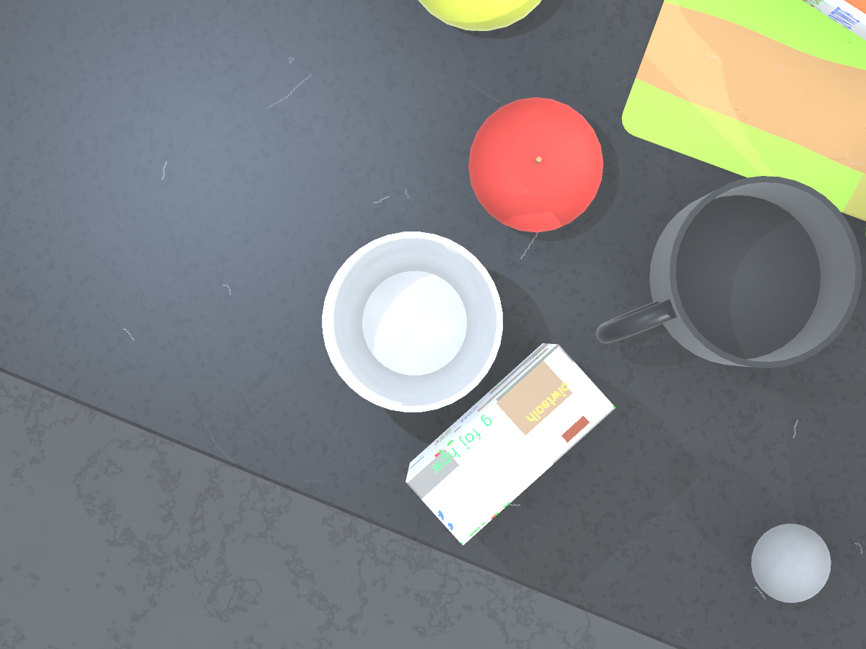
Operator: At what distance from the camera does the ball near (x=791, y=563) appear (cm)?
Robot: 128 centimeters
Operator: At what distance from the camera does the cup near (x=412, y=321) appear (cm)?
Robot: 131 centimeters
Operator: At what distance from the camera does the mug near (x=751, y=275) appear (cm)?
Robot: 131 centimeters
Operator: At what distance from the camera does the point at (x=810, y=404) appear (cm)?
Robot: 132 centimeters
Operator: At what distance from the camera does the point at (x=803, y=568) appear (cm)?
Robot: 128 centimeters
